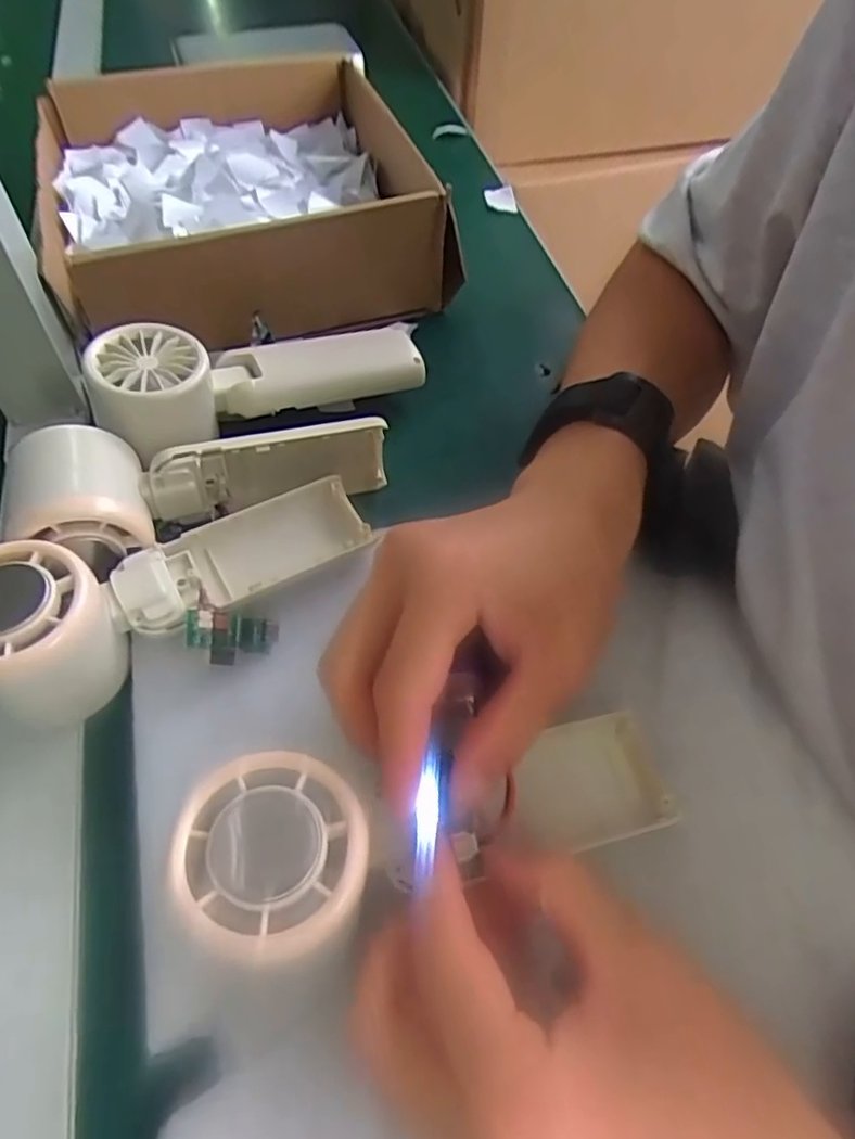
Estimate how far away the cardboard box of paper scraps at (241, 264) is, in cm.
43.6
